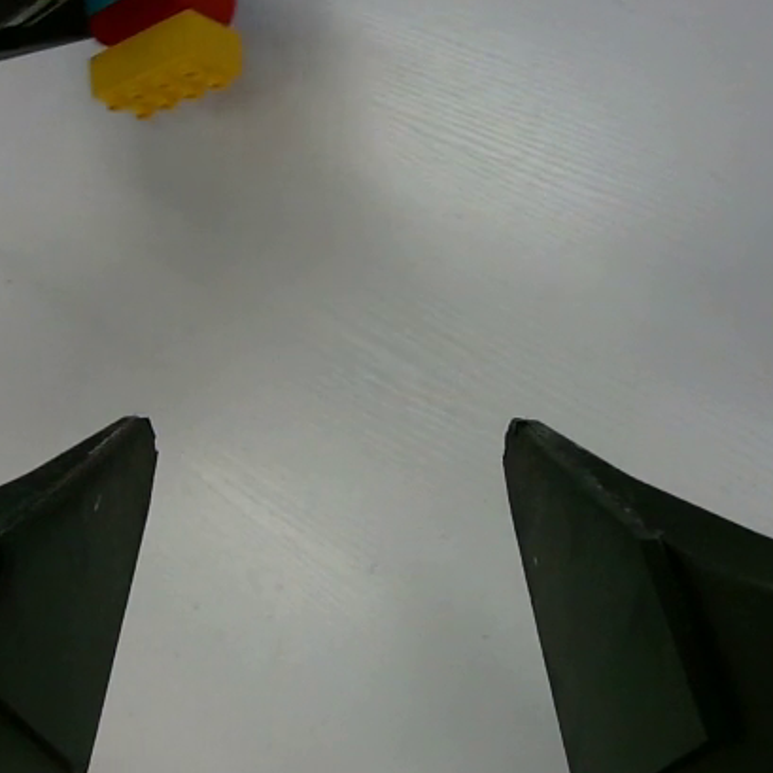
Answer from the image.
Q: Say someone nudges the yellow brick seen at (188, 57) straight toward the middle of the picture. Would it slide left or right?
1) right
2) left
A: 1
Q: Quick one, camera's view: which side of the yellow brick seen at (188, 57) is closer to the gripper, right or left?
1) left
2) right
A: 2
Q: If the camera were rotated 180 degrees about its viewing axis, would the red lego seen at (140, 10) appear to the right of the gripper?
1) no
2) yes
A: 2
